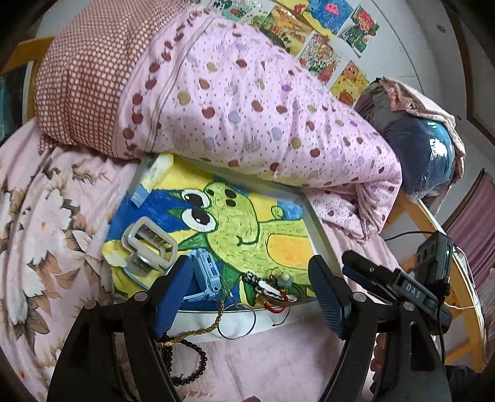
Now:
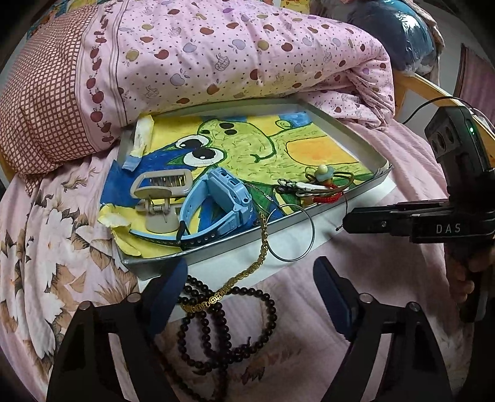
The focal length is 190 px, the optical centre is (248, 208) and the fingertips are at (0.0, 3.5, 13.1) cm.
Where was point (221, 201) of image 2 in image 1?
[199, 279]
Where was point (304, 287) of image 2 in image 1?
[231, 358]
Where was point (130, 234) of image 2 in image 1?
[123, 272]
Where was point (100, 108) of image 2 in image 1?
[134, 129]
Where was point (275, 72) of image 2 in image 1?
[292, 171]
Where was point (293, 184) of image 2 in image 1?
[256, 281]
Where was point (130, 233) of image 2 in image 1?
[123, 271]
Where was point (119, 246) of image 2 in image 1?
[113, 280]
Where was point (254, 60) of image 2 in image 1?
[281, 154]
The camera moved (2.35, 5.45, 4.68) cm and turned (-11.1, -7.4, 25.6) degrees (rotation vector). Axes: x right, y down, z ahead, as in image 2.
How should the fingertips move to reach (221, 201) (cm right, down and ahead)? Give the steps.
In image 1: (199, 279)
Lens distortion: too large to triangulate
Depth: about 16.7 cm
Right of the camera = (x - centre x) * depth / focal length = (221 - 248) * 16.7 / 190 = -2.4 cm
Down from the camera = (y - centre y) * depth / focal length = (201 - 208) * 16.7 / 190 = -0.6 cm
Offset = (right, down, depth) - fingertips = (-2.4, -0.6, 16.7) - (0.0, 3.5, 13.1) = (-2.4, -4.1, 3.6) cm
Would the fingertips close on that exact spot? no
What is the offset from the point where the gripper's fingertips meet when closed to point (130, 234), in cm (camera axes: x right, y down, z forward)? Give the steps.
In image 1: (123, 272)
Lens distortion: noticeable, but triangulation still works here
With the camera's turn undone = (123, 272) rotated by (11.1, 7.4, -25.6) degrees = (188, 268)
Disparity in x = 188 - 130 = 58 px
Pixels from centre = 188 - 248 = -60 px
Depth = (focal length * move right - pixels from centre * move ahead) / disparity = (190 * 2.35 - (-60) * 4.68) / 58 = (446.5 - (-280.8)) / 58 = 727.3 / 58 = 12.5 cm
Right of the camera: about -9.1 cm
Down from the camera: about 2.0 cm
Offset = (right, down, depth) - fingertips = (-9.1, 2.0, 12.5) - (0.0, 3.5, 13.1) = (-9.1, -1.5, -0.6) cm
Would the fingertips close on that exact spot? no
